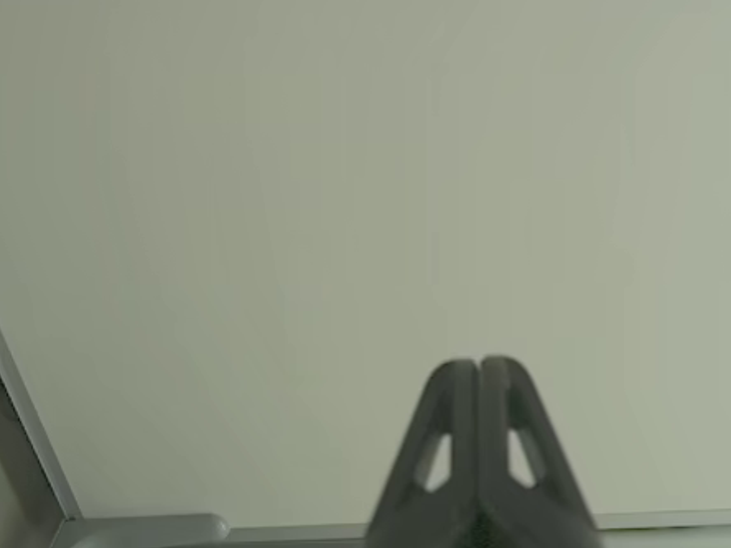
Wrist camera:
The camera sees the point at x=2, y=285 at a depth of 82.7 cm.
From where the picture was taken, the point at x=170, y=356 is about 84.5 cm away.
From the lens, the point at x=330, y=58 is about 67.5 cm away.
